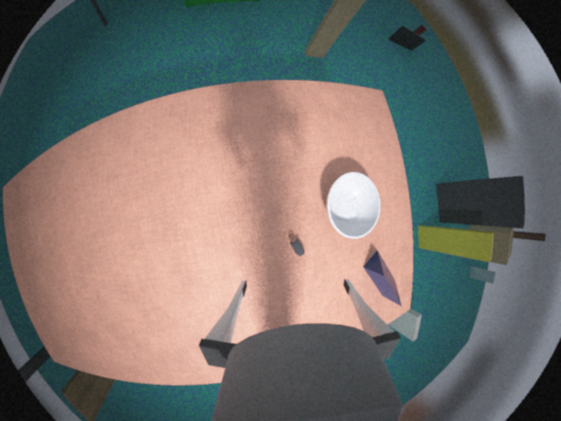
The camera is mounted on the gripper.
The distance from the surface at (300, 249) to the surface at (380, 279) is 17.0 cm.
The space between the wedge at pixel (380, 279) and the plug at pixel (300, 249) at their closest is 13.8 cm.
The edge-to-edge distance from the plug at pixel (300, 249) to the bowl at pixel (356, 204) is 5.8 cm.
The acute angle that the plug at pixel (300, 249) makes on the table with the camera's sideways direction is 59°.
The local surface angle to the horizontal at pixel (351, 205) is 0°.
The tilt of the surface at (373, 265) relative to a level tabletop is 90°.
